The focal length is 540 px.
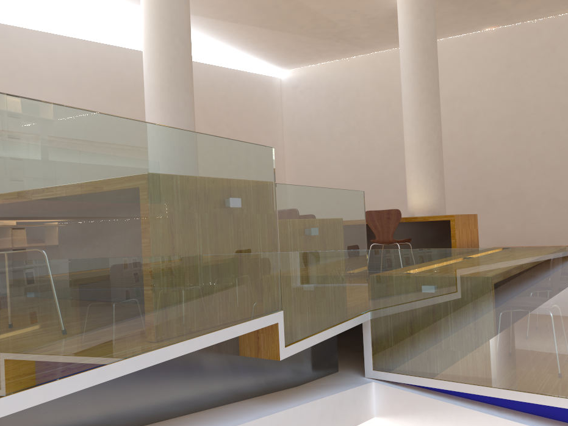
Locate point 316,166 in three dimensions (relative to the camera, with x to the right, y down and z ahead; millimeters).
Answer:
(532, -767, 8896)

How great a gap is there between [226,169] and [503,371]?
1898 millimetres

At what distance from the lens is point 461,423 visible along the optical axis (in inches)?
119

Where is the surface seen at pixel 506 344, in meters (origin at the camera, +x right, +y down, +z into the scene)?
(1.21, 0.71, 2.91)

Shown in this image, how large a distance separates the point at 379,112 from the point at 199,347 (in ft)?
22.3

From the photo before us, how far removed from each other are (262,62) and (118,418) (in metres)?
7.47

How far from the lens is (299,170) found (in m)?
9.08

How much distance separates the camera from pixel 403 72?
20.4ft

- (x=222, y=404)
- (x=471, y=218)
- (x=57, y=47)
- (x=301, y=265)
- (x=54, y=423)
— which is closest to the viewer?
(x=54, y=423)

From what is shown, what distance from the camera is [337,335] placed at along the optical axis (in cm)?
465

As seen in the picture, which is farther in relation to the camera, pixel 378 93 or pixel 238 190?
pixel 378 93

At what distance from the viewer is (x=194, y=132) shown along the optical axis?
205cm

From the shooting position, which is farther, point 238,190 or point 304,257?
point 304,257

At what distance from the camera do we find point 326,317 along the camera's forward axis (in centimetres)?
292

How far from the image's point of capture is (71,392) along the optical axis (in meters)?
1.52

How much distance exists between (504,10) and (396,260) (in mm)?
4854

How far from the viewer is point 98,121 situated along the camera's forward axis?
1661mm

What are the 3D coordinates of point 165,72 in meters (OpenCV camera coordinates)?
(-1.01, -1.20, 4.63)

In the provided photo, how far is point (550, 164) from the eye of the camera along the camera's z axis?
689 cm

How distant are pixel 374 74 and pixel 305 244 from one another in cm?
611

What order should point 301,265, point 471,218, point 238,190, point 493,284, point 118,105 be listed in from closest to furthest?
1. point 238,190
2. point 301,265
3. point 493,284
4. point 471,218
5. point 118,105

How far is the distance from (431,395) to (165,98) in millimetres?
3132
